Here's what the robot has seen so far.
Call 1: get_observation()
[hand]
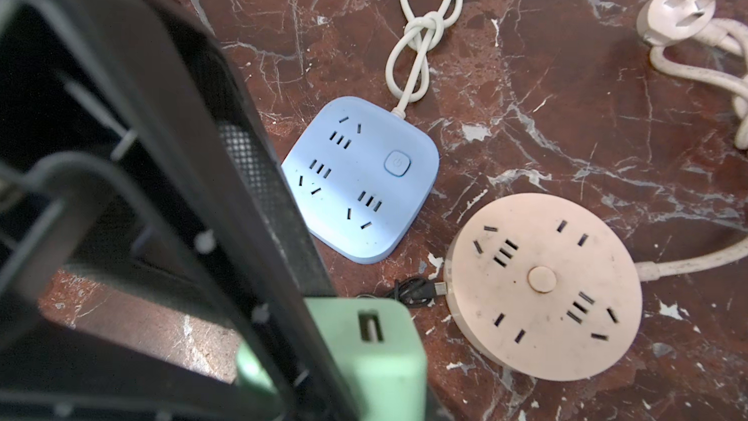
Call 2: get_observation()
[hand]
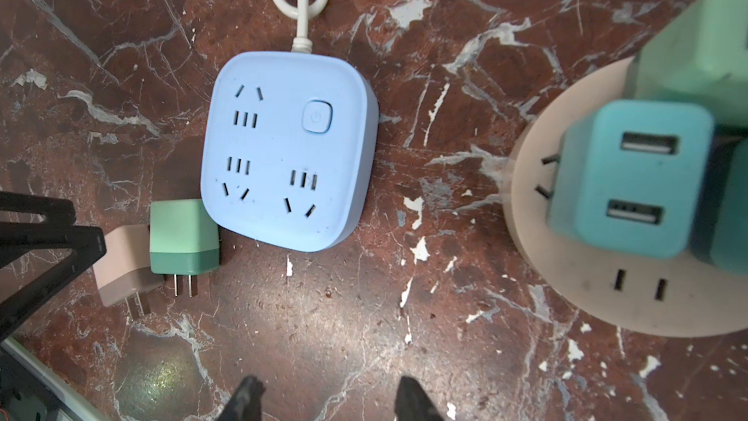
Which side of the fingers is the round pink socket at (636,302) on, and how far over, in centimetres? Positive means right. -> 12.2
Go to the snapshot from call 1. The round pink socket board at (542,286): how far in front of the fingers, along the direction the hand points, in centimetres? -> 9.1
